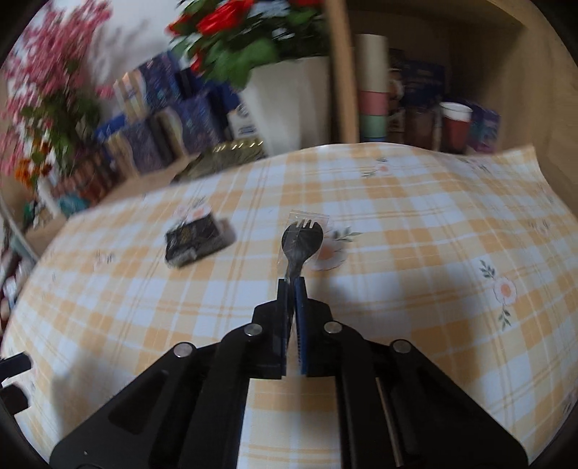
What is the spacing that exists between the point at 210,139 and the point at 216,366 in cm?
60.3

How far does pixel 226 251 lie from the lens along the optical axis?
215 mm

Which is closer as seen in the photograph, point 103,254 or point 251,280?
point 251,280

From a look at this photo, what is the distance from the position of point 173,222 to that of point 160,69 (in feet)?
1.493

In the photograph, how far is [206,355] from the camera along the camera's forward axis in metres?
0.071

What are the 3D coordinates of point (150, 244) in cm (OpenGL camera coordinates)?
(-17.8, -1.7, -24.6)

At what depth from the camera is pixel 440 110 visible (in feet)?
1.051

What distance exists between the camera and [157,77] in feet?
1.311

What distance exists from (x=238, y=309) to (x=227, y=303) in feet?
0.040

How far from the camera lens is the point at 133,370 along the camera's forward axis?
0.123m

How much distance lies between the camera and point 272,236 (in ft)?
0.728

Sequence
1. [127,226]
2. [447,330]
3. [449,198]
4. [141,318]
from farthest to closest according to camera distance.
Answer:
[127,226] > [449,198] > [141,318] > [447,330]

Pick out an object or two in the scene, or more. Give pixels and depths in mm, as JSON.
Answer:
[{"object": "checked yellow-and-white tablecloth", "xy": [415, 224], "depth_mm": 202}, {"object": "wooden shelf", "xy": [341, 72], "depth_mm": 256}, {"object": "red cup", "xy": [456, 122], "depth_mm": 301}]

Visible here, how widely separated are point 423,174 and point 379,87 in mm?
163

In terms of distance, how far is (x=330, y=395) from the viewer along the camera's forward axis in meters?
0.106

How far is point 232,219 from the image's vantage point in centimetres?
25.4

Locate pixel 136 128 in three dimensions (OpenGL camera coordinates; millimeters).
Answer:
(-427, 286, -462)

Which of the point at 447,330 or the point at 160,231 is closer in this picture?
the point at 447,330
